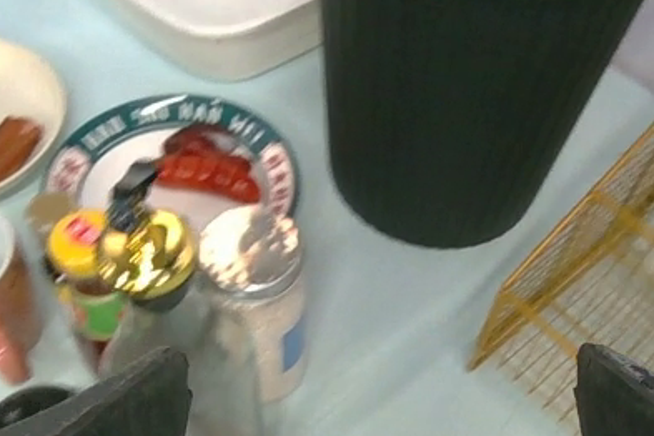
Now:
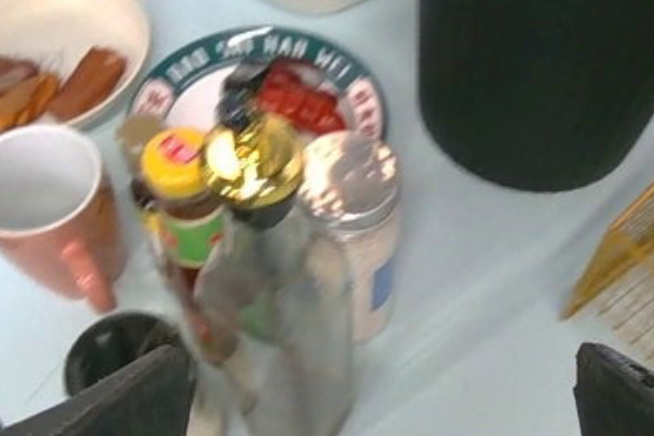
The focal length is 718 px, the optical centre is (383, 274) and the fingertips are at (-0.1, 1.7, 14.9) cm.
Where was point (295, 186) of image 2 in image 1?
[190, 272]
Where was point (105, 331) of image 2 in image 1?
[14, 408]
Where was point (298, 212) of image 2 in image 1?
[197, 292]
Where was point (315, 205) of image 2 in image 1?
[220, 278]
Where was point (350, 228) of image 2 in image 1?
[255, 298]
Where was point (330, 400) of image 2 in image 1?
out of view
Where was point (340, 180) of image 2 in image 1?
[246, 251]
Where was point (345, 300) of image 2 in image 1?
[251, 366]
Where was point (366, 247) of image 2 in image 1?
[272, 314]
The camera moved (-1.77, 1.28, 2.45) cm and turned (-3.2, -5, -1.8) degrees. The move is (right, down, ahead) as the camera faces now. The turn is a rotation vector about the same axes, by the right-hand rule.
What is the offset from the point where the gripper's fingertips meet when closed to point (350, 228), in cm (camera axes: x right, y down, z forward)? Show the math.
Same point in image 1: (255, 298)
Lens distortion: small
Corrected for the turn = (255, 298) rotated by (3.2, 5, 1.8) degrees = (319, 255)
Parallax in x = 319 - 350 = -31 px
Pixels from centre = 319 - 383 = -64 px
Depth = (focal length × move right - pixels from centre × move ahead) / parallax = (718 × (-1.77) - (-64) × 2.45) / (-31) = (-1270.86 - (-156.8)) / (-31) = -1114.06 / (-31) = 35.9 cm
Right of the camera = (x - centre x) × depth / focal length = (350 - 383) × 35.9 / 718 = -1.7 cm
Down from the camera = (y - centre y) × depth / focal length = (228 - 274) × 35.9 / 718 = -2.3 cm
From the fingertips = (right, down, depth) - fingertips = (-1.7, -2.3, 35.9) - (-0.1, 1.7, 14.9) = (-1.6, -4.0, 21.0) cm
Would closing now pinch that exact spot? no
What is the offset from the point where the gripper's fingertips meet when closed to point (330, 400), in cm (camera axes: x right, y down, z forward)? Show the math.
Same point in image 1: out of view, so can't triangulate
Depth by eye ≈ 37.9 cm
Right of the camera = (x - centre x) × depth / focal length = (330 - 383) × 37.9 / 718 = -2.8 cm
Down from the camera = (y - centre y) × depth / focal length = (400 - 274) × 37.9 / 718 = 6.7 cm
From the fingertips = (right, down, depth) - fingertips = (-2.8, 6.7, 37.9) - (-0.1, 1.7, 14.9) = (-2.7, 5.0, 23.0) cm
Would closing now pinch that exact spot? no
